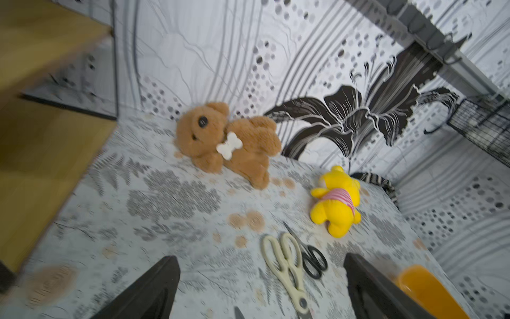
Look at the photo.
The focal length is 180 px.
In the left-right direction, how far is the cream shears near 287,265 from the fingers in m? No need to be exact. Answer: 0.05 to the right
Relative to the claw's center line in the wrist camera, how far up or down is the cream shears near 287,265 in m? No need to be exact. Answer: 0.21 down
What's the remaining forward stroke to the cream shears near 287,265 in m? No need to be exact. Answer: 0.14
